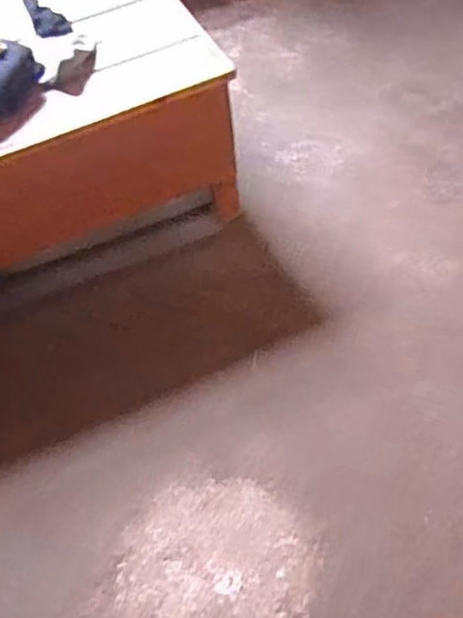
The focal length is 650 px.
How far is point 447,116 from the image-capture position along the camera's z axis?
203.6 cm

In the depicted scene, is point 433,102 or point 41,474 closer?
point 41,474

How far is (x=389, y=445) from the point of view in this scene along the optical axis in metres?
1.390

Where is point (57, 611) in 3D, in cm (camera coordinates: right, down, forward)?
(-33.8, 59.1, 125.9)

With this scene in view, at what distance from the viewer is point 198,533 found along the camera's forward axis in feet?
4.335

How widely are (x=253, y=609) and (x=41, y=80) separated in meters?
1.188

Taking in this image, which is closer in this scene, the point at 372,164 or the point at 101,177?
the point at 101,177

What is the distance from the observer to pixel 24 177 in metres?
1.565

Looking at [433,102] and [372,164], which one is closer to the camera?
[372,164]

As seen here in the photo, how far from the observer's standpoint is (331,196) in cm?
185.5

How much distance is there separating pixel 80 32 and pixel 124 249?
540 millimetres

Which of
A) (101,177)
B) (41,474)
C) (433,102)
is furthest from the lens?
(433,102)

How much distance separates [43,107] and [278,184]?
70.9 cm

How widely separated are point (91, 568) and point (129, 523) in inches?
4.42

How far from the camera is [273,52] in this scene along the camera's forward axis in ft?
7.758

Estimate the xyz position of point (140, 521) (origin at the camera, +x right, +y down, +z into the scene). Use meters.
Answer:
(-0.188, 0.442, 1.342)

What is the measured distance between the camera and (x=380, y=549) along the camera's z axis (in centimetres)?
127.0

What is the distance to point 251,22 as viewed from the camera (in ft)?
8.050

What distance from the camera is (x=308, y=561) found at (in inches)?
49.93

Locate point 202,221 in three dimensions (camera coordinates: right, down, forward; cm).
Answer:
(-8.1, -24.3, 182.3)

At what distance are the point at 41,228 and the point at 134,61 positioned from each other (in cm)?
47.0

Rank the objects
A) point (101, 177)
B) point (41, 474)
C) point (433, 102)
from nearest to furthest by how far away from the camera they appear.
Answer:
1. point (41, 474)
2. point (101, 177)
3. point (433, 102)

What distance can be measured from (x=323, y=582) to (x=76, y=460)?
61.3 centimetres
